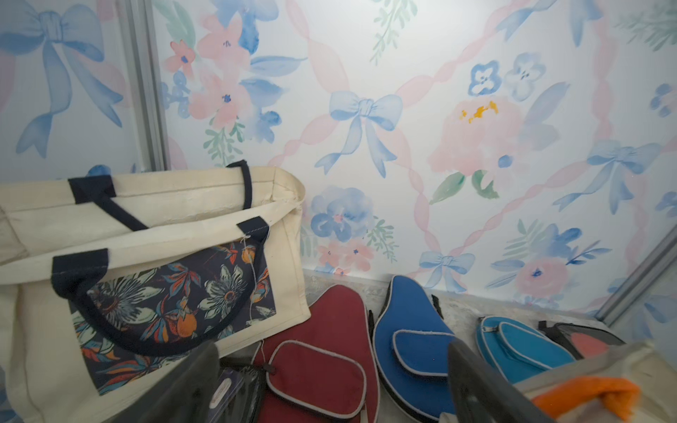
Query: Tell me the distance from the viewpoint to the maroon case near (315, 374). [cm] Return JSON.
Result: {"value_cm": 34.3}
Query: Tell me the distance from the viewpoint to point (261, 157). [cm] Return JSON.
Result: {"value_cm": 50.1}
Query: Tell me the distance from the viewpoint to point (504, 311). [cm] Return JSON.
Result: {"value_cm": 59.9}
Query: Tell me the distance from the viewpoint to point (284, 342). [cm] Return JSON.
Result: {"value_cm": 37.2}
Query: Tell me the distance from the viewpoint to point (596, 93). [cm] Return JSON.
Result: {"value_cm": 45.2}
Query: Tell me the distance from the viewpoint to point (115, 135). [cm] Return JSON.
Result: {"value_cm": 39.9}
